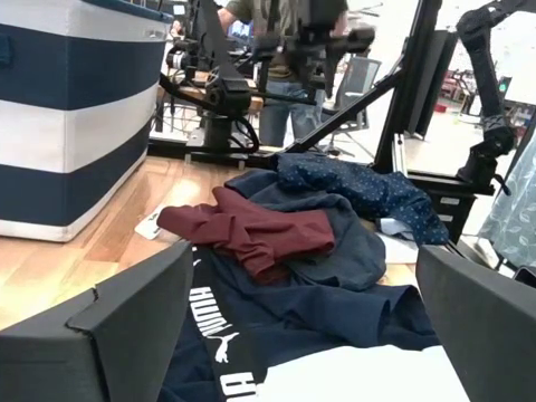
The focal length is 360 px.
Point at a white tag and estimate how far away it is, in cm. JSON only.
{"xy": [149, 229], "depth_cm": 50.2}
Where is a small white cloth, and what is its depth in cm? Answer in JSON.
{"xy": [384, 373], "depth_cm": 27.8}
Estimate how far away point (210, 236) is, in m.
0.436
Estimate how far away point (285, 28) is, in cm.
53.3
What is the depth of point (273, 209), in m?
0.507
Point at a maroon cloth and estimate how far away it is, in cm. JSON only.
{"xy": [267, 236], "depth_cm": 44.0}
